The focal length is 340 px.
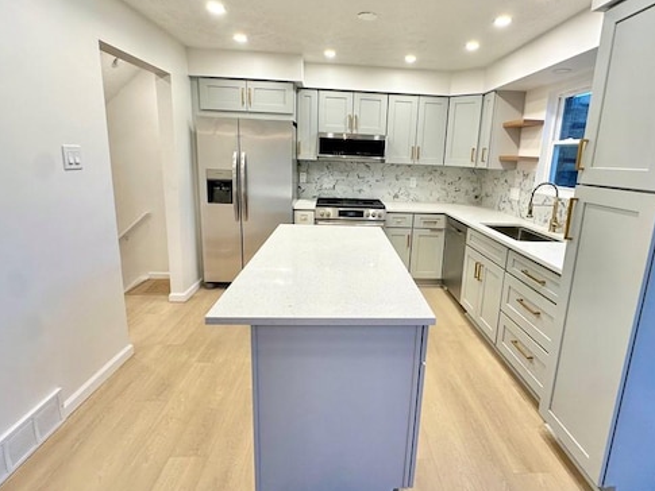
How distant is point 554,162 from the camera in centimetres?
294

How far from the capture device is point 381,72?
3.67 metres

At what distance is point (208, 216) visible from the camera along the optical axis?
12.0ft

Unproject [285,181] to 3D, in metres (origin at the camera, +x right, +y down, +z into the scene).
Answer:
(-0.41, -0.67, 3.58)

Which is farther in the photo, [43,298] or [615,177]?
[43,298]

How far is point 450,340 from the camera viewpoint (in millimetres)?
2806

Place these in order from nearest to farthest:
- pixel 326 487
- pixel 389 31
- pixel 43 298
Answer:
1. pixel 326 487
2. pixel 43 298
3. pixel 389 31

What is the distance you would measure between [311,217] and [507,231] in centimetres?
195

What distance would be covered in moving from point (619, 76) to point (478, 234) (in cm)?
168

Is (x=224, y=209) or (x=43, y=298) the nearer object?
(x=43, y=298)

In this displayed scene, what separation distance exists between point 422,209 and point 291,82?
1.92 metres

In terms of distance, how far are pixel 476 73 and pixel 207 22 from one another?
2638 millimetres

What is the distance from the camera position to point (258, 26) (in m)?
2.67

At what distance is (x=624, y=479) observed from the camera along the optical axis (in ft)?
4.53

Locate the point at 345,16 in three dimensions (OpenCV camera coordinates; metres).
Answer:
(0.14, -1.64, 2.36)

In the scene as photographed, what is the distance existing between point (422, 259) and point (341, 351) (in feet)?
9.03

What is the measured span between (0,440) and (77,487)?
386mm

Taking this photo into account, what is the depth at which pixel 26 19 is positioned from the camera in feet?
5.52

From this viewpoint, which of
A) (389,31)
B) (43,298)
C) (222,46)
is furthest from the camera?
(222,46)

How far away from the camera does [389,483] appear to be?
1.43 m

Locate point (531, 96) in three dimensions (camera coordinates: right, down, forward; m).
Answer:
(2.05, -1.50, 3.17)

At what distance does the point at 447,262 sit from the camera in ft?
12.1
